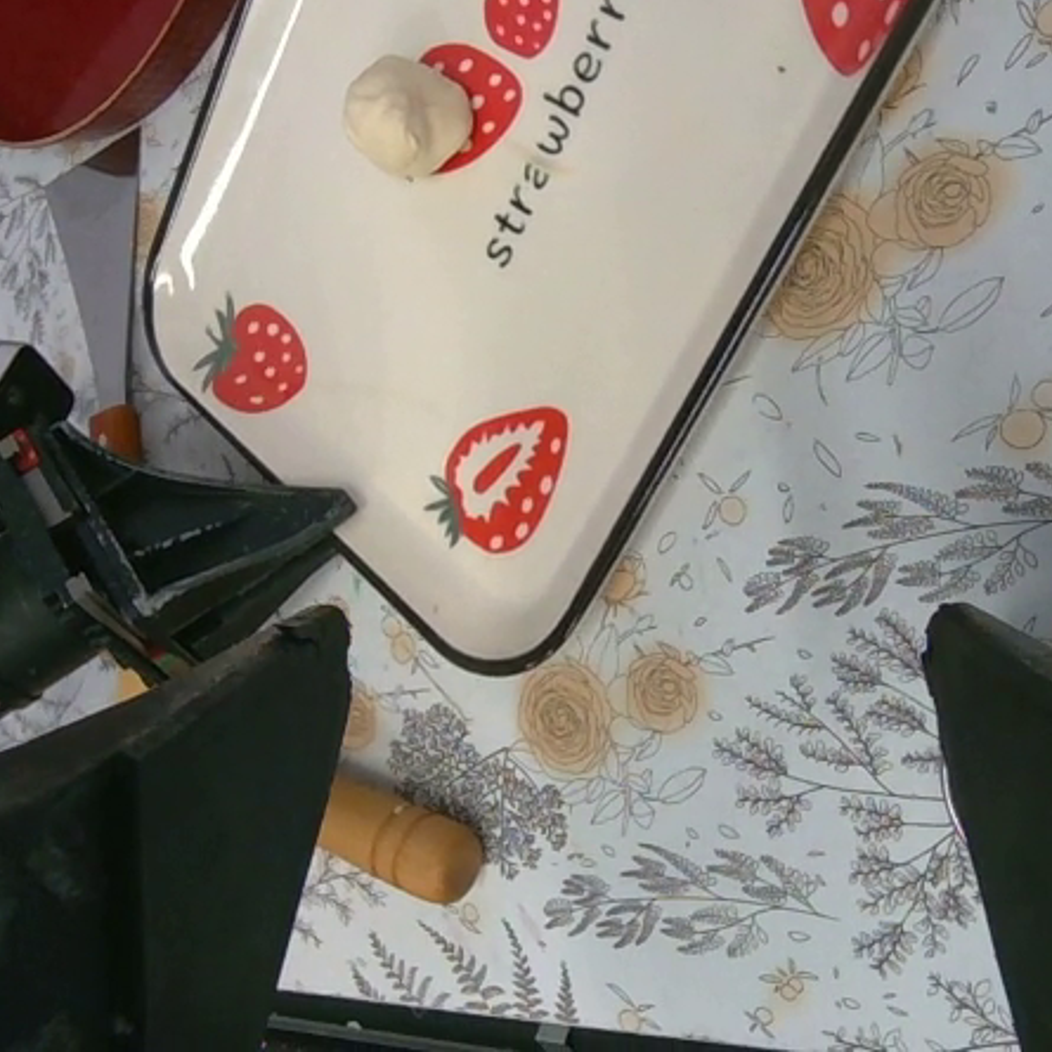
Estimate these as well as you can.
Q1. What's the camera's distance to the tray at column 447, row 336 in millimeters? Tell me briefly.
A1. About 370 mm.

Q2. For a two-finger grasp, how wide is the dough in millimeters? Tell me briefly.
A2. 39 mm wide.

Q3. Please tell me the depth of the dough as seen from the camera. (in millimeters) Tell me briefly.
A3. 345 mm.

